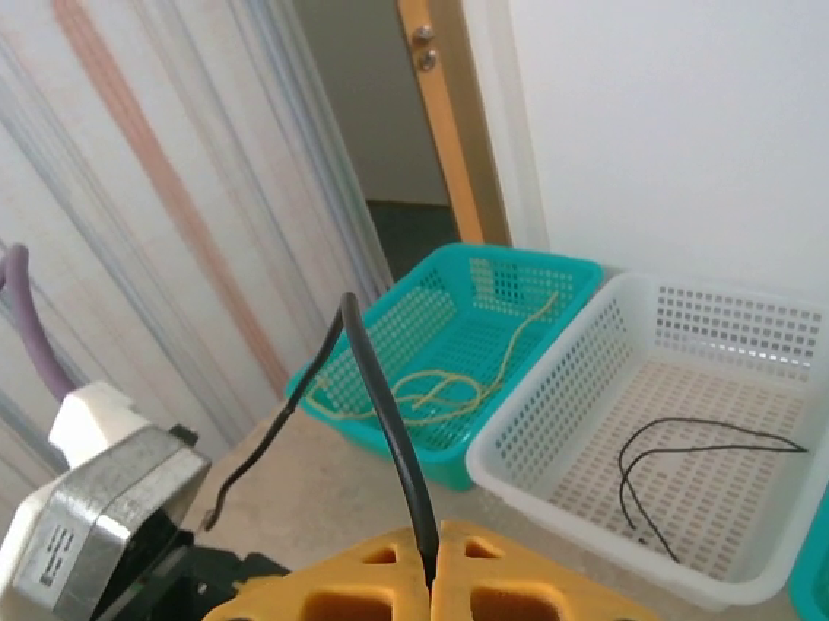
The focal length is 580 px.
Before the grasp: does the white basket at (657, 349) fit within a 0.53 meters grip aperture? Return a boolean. true
